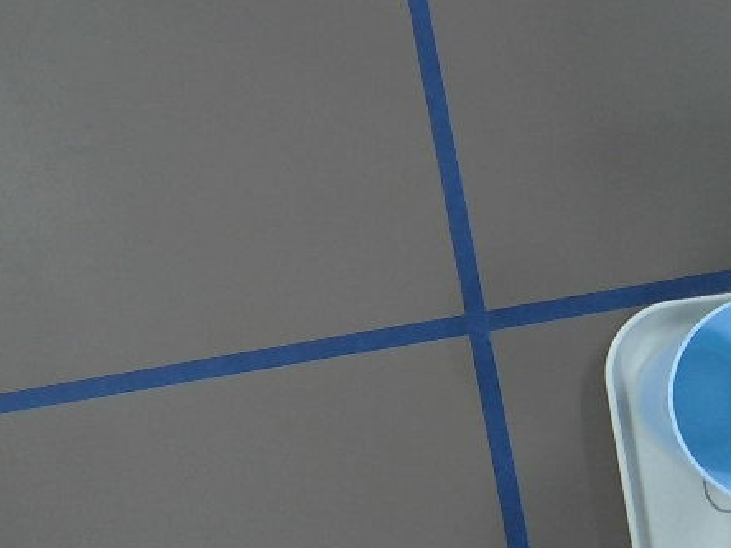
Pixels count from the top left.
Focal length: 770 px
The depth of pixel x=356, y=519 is 359 mm.
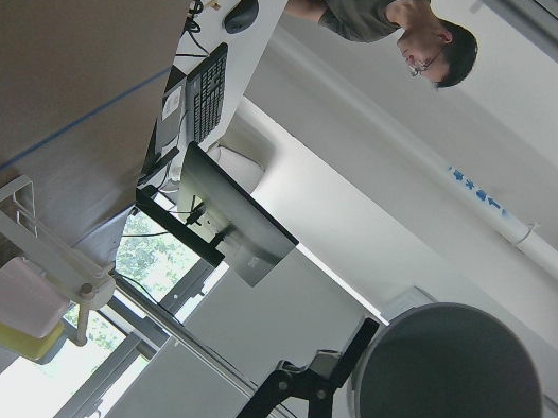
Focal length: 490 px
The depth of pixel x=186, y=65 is 1115 mm.
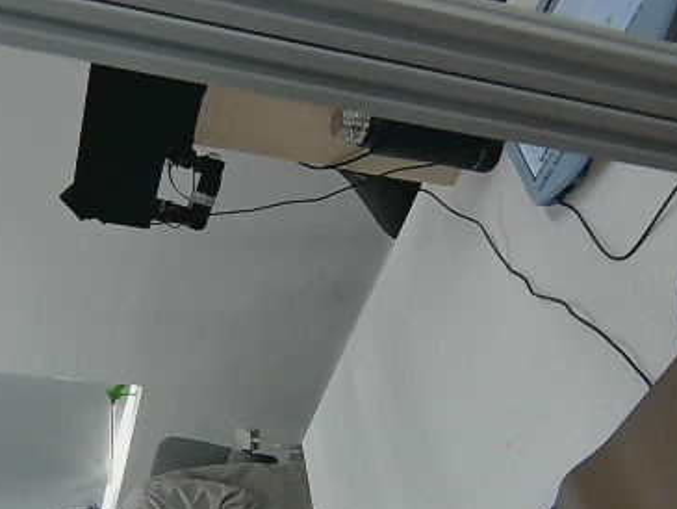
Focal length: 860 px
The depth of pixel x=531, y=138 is 482 mm.
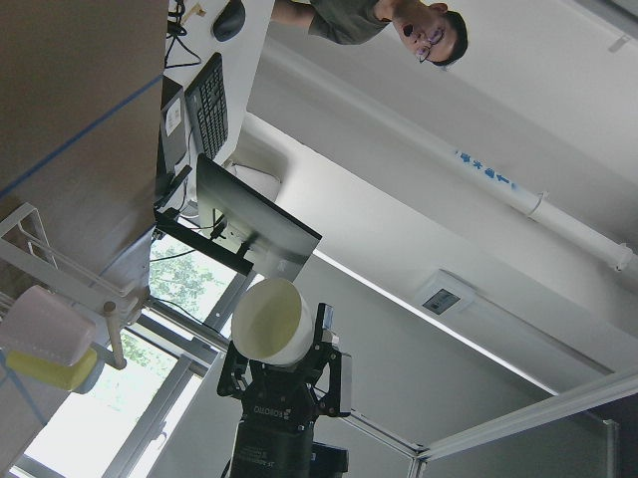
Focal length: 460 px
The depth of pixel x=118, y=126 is 683 mm.
